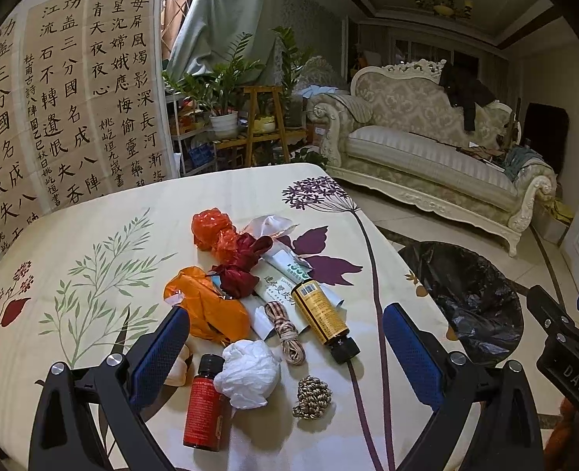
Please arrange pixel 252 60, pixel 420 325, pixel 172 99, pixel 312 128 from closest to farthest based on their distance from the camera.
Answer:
pixel 420 325 < pixel 172 99 < pixel 252 60 < pixel 312 128

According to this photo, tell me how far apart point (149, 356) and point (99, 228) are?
364 mm

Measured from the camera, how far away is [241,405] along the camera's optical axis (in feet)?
0.366

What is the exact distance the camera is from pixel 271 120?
1206 millimetres

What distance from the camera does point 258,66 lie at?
44.42 inches

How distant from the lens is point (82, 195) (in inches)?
26.40

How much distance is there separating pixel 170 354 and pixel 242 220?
244 mm

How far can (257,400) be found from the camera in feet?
0.376

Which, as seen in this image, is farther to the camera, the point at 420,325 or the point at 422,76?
the point at 422,76

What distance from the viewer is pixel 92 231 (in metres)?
0.298

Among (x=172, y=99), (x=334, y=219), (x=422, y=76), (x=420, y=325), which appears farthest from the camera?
(x=422, y=76)

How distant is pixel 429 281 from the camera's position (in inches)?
14.86

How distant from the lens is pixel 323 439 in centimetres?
11.3

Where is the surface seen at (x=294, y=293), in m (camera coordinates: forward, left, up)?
(0.185, -0.004, -0.046)

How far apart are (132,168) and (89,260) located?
0.791 metres

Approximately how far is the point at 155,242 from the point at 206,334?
0.180 meters

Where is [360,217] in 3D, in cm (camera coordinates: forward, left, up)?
(32.0, -9.8, 2.5)

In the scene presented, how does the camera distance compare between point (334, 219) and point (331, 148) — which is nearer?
point (334, 219)

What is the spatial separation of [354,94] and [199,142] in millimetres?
1522

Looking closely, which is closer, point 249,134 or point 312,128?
point 249,134

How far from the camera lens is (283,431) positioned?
11.9cm

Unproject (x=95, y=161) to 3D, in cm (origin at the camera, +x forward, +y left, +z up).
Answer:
(67.5, 76.0, 30.1)

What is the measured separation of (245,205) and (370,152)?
133.4 centimetres
